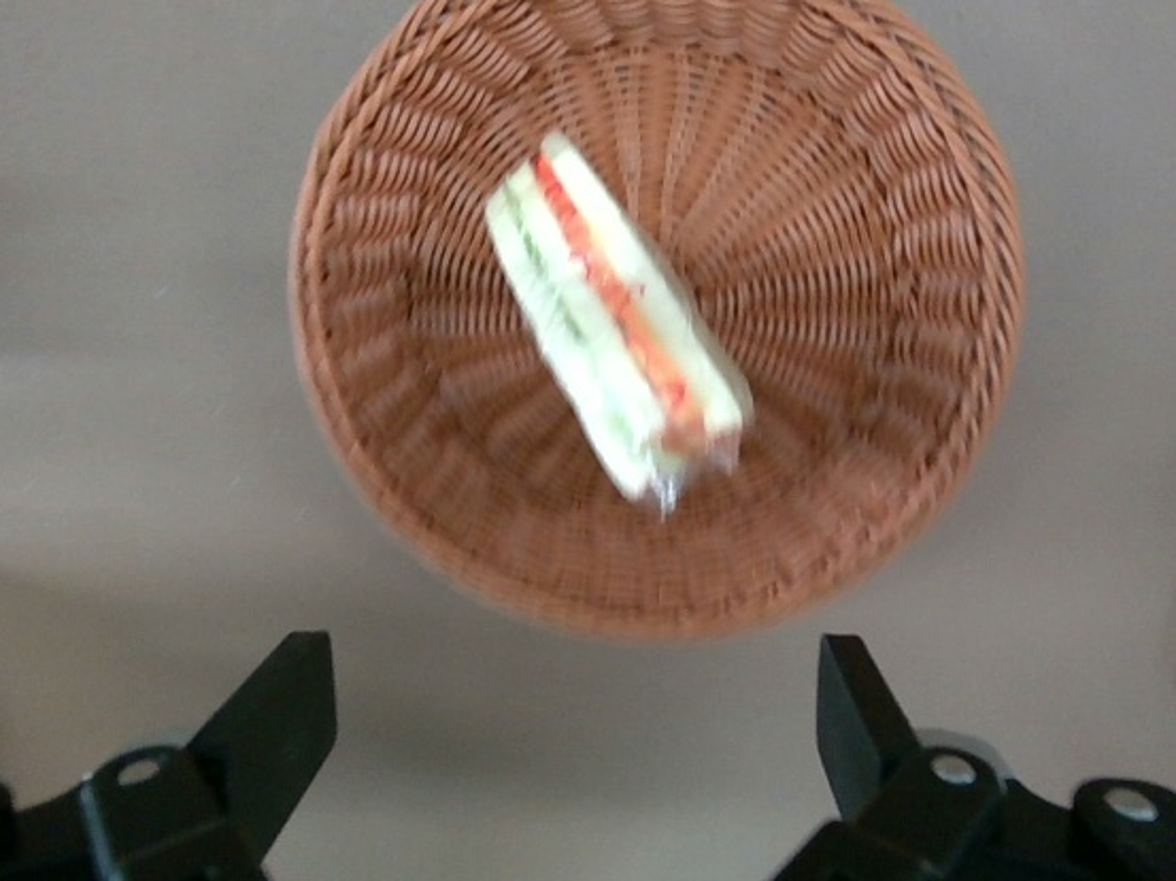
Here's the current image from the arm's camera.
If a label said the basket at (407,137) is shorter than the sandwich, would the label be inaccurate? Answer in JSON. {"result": "yes"}
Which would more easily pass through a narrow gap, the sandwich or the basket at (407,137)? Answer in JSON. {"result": "the sandwich"}
